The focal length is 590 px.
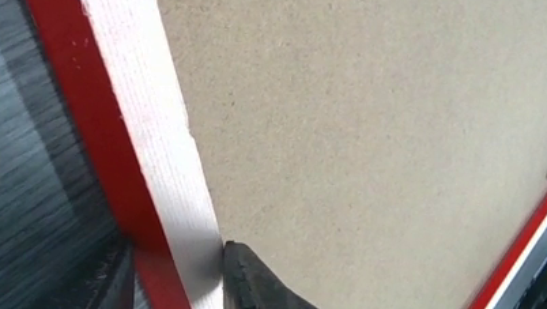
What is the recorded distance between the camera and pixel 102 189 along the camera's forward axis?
5.32 inches

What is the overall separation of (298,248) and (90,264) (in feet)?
0.340

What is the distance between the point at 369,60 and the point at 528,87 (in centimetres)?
19.3

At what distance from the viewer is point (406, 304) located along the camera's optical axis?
1.021 ft

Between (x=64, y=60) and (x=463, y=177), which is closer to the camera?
(x=64, y=60)

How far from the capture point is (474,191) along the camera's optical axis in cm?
34.3

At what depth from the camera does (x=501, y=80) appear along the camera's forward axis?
12.72 inches

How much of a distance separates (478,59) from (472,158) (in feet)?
0.193

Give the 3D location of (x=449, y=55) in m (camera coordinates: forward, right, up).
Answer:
(0.262, 0.072, 0.041)

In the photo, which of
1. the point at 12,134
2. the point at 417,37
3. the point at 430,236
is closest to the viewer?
the point at 12,134

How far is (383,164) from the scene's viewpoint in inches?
9.51

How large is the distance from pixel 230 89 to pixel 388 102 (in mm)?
94

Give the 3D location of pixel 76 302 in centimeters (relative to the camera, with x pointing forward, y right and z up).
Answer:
(9.3, -3.2, -2.5)

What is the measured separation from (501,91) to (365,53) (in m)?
0.151

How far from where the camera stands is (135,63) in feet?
0.378

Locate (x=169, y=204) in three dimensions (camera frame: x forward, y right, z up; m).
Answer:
(0.135, -0.025, -0.012)

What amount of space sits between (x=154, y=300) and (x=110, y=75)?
0.241 ft

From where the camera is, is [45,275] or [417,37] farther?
[417,37]

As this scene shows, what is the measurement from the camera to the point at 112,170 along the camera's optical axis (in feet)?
0.422

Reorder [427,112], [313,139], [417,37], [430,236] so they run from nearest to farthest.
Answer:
[313,139] → [417,37] → [427,112] → [430,236]

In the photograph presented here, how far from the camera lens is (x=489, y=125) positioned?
0.330 meters

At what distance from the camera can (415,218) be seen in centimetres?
28.6

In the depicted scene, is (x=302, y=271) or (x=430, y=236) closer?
(x=302, y=271)
